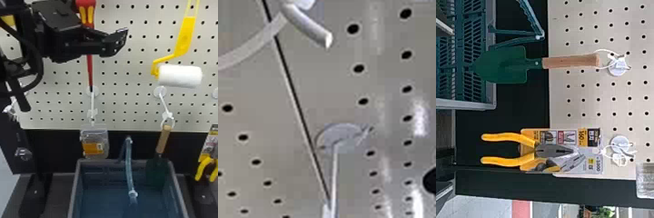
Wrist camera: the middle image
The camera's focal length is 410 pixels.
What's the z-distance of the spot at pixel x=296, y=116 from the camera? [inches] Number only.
11
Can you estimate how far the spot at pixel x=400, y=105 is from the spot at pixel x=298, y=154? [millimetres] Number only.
80
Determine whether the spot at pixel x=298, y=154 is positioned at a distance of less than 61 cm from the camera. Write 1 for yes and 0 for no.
1
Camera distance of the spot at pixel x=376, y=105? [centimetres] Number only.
28
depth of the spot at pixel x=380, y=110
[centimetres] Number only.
28
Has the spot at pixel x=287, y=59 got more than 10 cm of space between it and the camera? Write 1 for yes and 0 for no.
1
